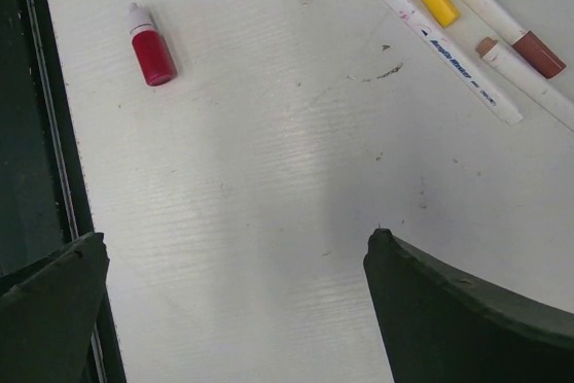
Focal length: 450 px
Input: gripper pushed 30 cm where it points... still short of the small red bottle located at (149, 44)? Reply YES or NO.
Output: NO
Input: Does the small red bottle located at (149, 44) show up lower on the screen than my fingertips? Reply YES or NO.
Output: NO
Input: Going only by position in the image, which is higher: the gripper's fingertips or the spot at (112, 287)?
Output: the gripper's fingertips
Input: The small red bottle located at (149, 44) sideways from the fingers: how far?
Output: left 60 mm
